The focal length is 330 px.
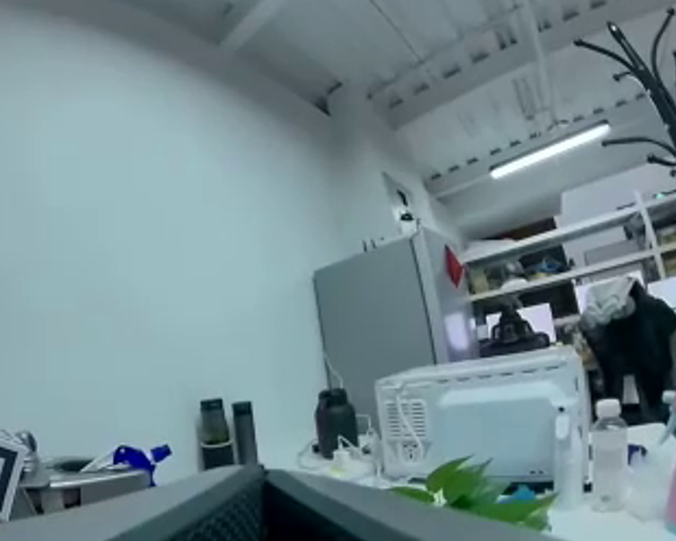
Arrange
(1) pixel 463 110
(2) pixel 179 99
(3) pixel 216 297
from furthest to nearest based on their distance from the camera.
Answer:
(1) pixel 463 110 > (2) pixel 179 99 > (3) pixel 216 297

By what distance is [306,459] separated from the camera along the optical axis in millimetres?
954

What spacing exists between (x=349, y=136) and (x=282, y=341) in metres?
1.465

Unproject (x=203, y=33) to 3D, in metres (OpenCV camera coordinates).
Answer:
(-0.620, -1.247, 1.436)

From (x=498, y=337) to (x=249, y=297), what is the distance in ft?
6.105

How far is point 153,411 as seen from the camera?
0.752 meters

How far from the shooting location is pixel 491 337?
7.574 ft

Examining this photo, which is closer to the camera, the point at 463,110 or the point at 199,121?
the point at 199,121

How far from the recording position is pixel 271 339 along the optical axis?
1.196 m

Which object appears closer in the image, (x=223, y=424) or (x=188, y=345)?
(x=223, y=424)

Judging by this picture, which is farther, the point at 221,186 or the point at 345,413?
the point at 221,186

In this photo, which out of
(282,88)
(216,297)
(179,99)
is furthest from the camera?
(282,88)

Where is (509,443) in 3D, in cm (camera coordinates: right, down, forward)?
(34.5, 32.0, 57.7)

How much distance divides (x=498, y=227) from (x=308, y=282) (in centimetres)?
351.7

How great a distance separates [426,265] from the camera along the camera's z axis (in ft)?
3.962

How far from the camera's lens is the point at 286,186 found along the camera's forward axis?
156.6cm

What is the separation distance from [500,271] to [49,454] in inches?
150.91

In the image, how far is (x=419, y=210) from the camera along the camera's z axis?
2.422 m

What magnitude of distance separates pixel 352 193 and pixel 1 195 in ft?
5.794

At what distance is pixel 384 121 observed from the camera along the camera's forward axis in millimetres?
2463

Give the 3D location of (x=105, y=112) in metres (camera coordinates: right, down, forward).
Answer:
(-0.738, -0.558, 0.880)

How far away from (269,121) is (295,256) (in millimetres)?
746

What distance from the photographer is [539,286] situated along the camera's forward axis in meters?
3.086
